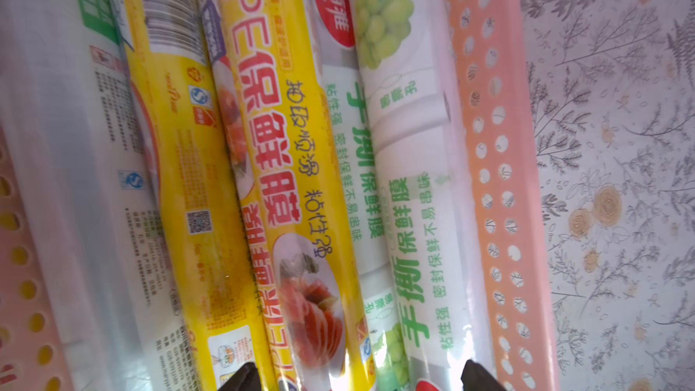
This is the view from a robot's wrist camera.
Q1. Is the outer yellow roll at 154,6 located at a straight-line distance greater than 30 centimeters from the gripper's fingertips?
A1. nope

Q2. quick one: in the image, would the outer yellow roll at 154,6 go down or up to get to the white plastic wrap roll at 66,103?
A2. down

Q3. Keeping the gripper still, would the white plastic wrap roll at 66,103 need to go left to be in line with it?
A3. nope

